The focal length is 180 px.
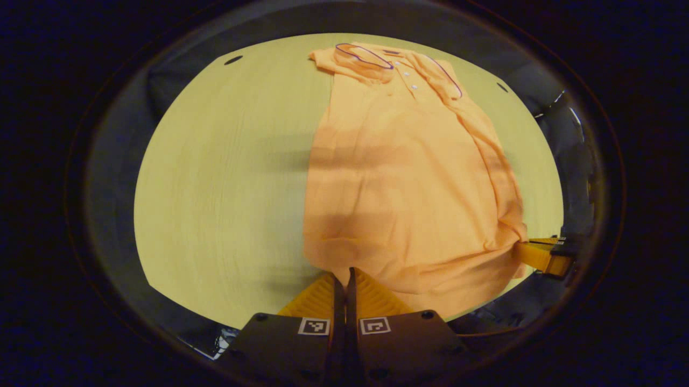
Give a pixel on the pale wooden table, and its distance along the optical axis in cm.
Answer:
(215, 177), 15.8 cm

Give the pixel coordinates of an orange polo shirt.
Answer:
[403, 172]

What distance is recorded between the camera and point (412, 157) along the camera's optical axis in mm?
162

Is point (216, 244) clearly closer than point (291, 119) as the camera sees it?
Yes

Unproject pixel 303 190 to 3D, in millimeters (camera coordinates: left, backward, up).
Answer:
(37, -155, 7)

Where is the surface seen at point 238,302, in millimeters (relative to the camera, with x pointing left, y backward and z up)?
(112, -123, -128)

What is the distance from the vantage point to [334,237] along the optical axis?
5.61 inches

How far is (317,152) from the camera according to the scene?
16.5 centimetres

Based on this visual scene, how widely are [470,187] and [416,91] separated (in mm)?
180

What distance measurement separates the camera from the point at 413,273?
13.3cm

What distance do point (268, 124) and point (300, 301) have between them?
0.206 metres

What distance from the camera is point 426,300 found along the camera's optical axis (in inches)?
5.05

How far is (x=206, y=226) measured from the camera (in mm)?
143

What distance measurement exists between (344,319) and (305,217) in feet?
0.331

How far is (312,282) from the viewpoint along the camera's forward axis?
13.4 centimetres

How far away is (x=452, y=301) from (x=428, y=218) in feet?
0.391

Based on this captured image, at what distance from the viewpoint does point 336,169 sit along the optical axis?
159mm

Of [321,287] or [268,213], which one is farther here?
[268,213]

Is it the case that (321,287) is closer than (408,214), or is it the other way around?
(321,287)
